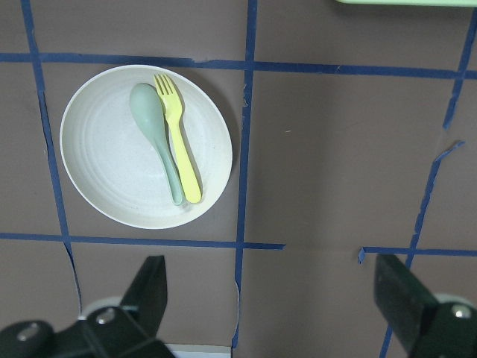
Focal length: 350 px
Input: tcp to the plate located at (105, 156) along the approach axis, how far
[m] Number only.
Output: 0.273
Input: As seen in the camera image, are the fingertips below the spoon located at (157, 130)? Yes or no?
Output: yes
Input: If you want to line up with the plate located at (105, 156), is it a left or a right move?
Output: left
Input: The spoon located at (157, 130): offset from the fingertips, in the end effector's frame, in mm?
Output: 117 left, 41 up and 253 forward
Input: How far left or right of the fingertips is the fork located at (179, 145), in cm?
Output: 9.4 left
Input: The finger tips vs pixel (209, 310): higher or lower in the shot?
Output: higher
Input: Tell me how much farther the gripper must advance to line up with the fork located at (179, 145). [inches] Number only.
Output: 10.4
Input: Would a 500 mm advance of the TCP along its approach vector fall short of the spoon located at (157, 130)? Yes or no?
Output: no
